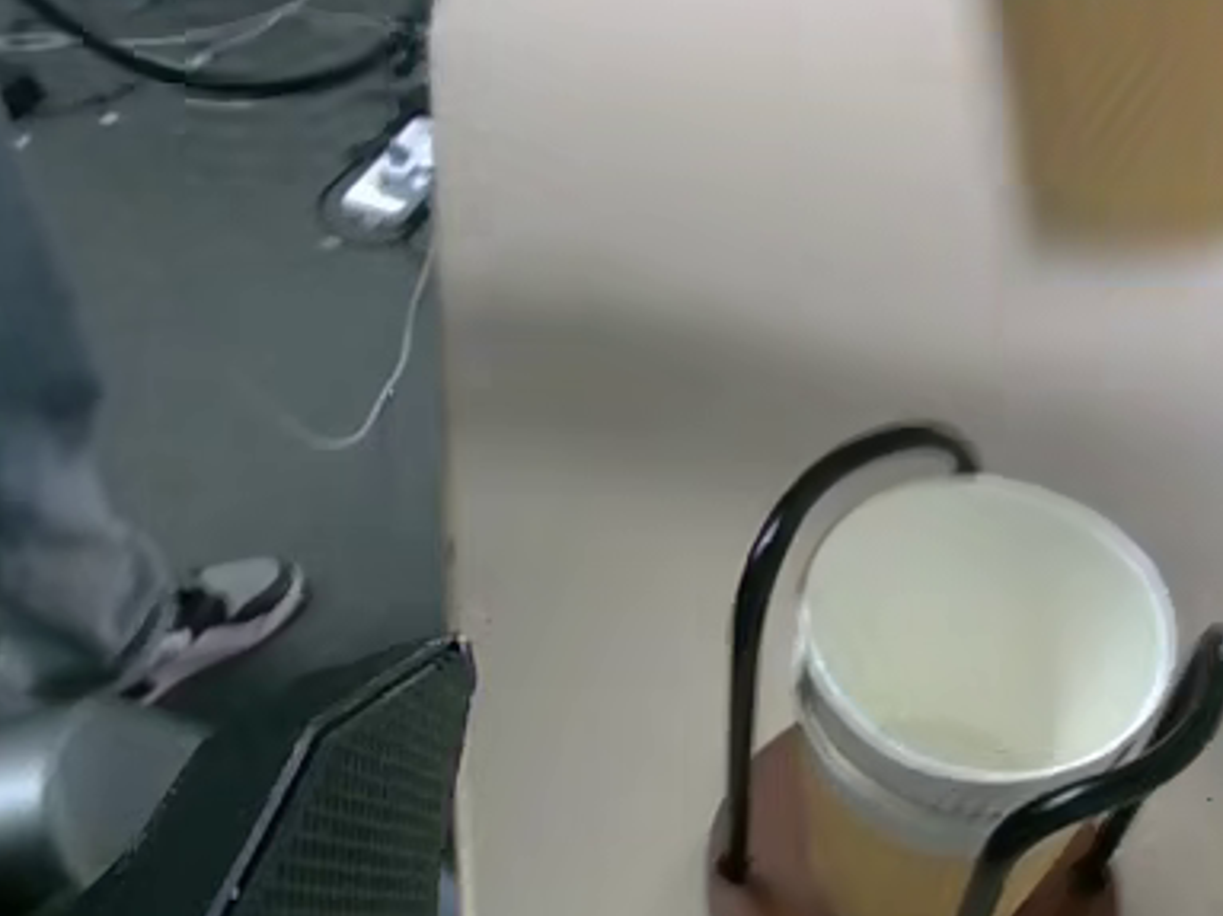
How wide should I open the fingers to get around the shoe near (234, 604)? Around 8.6 cm.
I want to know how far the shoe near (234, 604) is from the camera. Around 125.9 cm.
